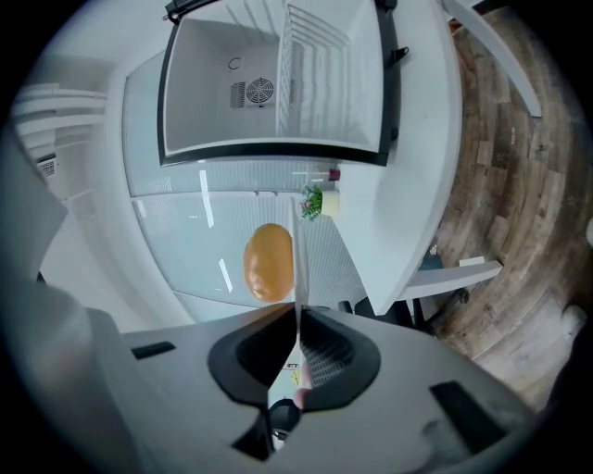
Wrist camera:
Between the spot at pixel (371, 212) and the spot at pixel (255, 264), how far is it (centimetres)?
30.8
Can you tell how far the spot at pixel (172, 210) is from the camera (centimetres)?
78.7
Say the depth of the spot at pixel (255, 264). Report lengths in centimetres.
13.2
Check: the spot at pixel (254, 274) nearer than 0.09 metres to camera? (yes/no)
No.
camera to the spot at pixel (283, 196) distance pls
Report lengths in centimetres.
73.8
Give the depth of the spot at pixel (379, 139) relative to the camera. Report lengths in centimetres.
18.4
